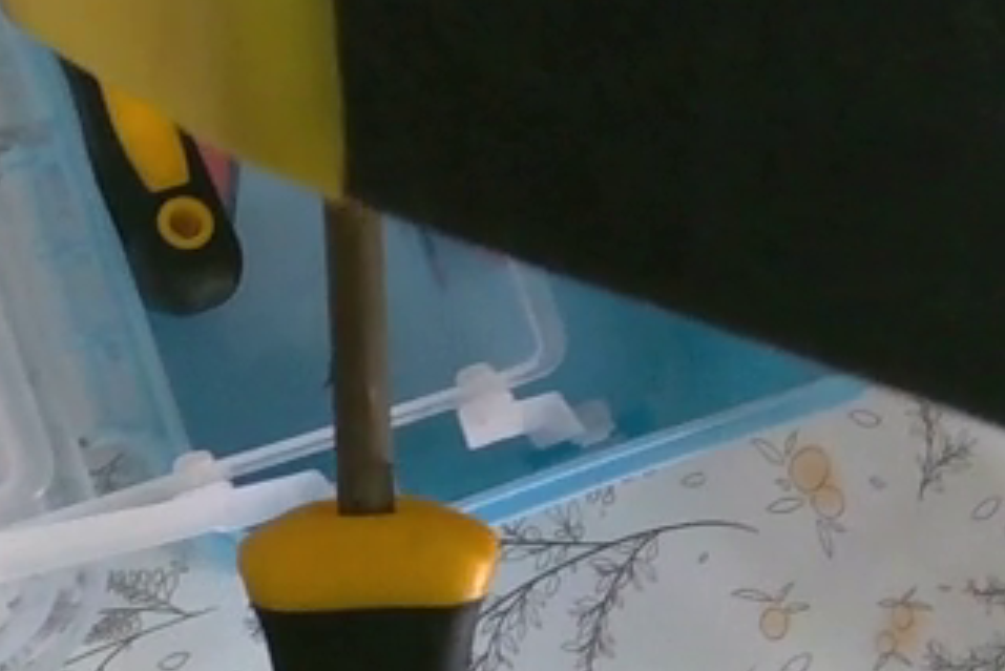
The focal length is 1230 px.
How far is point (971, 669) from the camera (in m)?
0.327
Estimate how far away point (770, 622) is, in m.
0.309
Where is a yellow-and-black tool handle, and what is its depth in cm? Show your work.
Position in the image: (168, 215)
Edges: (104, 202), (201, 164)
Span in the image = √((201 − 104)² + (202 − 164)²) = 104 px
True span ≈ 1.6 cm
Distance from the camera = focal length × true span ÷ span in the image = 1230 × 1.6 ÷ 104 = 18.9 cm
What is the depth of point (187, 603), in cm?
26.4
